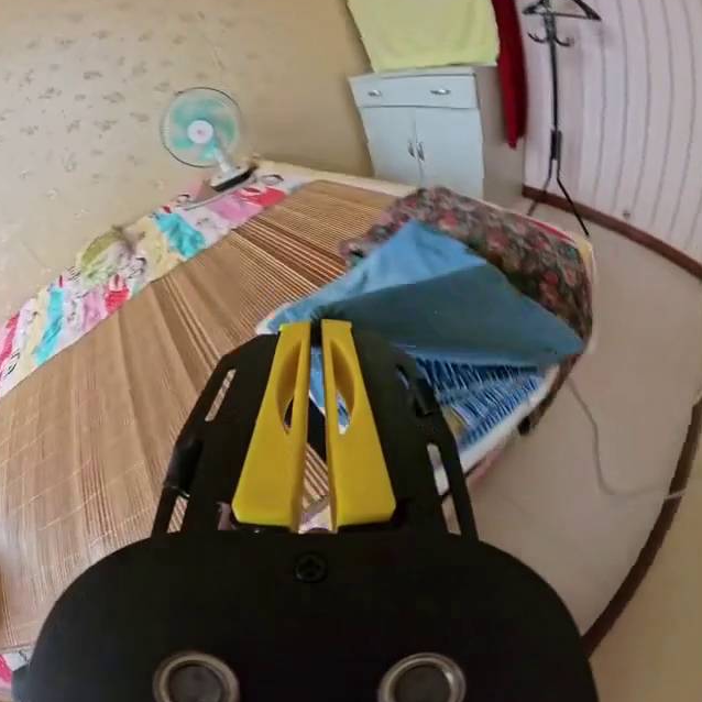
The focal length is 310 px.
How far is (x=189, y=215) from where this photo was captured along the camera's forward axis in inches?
41.80

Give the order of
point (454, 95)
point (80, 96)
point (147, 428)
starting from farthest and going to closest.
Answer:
1. point (454, 95)
2. point (80, 96)
3. point (147, 428)

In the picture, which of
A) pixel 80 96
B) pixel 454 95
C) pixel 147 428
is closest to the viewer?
pixel 147 428

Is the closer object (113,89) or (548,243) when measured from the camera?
(548,243)

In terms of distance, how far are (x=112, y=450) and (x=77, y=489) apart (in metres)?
0.115

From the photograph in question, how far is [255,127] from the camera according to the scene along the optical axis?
1293 mm

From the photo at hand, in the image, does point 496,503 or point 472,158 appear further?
point 472,158

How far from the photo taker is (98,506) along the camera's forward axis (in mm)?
389

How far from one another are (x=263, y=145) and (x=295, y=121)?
0.804 feet

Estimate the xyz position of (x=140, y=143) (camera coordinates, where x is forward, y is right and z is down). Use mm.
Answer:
(991, -946, -953)

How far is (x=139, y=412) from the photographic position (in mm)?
510

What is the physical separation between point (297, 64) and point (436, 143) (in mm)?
894

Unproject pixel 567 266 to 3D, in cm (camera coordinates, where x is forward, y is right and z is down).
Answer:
(51.4, 42.9, -15.4)

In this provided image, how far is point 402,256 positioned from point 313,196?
2.058ft

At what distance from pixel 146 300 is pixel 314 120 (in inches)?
57.03

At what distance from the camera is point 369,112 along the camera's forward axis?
154.9 cm

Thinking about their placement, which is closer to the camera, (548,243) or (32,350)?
(548,243)

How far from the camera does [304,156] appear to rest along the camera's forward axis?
1557 millimetres

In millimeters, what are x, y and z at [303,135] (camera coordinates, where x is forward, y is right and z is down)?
(1479, -242, -1223)

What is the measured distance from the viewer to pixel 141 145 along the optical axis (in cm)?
100.1

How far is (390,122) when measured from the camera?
1.530 meters

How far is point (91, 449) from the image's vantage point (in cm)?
46.4

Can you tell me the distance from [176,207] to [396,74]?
136.7 centimetres
